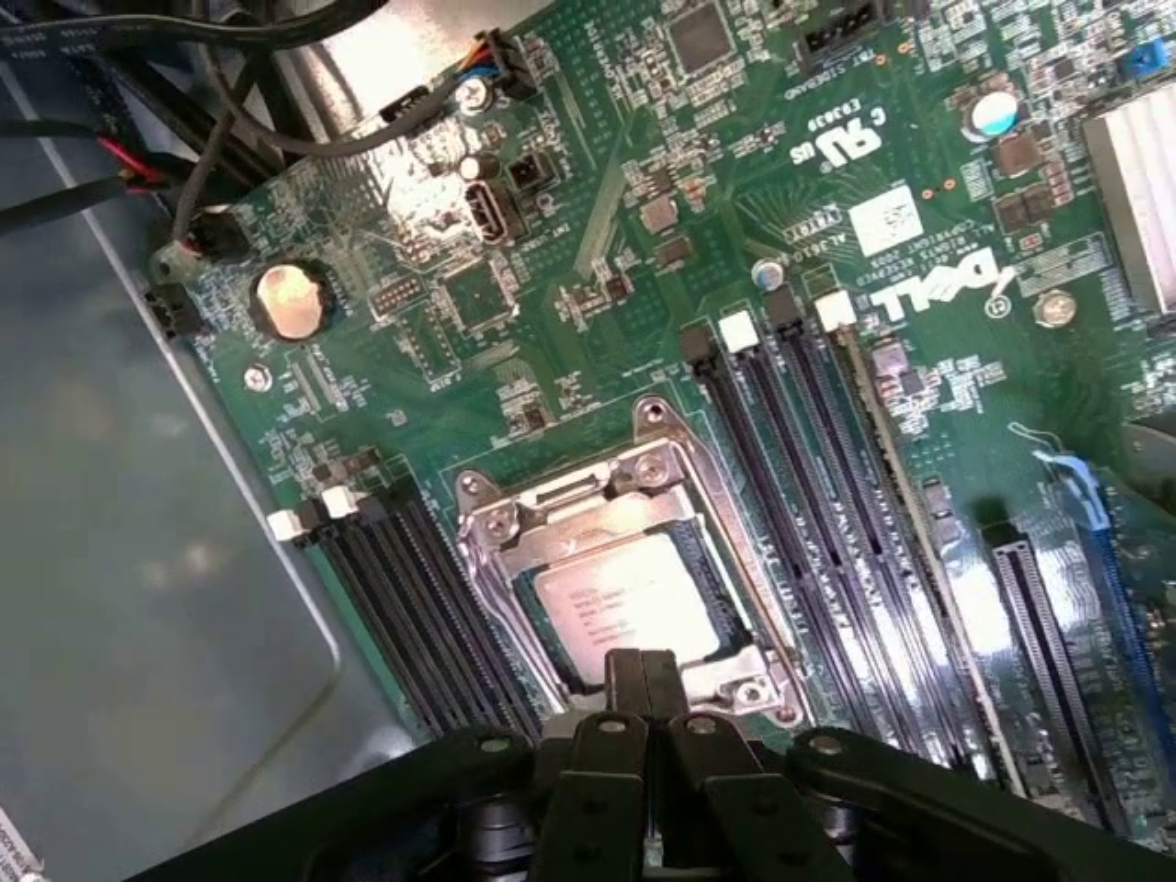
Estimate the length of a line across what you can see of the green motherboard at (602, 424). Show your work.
Real size ≈ 22.8 cm
Endpoints: (234, 424), (1143, 424)
Apparent size = 1143 − 234 = 909 px
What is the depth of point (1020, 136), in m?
0.149
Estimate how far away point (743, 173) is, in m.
0.164
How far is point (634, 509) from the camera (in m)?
0.187
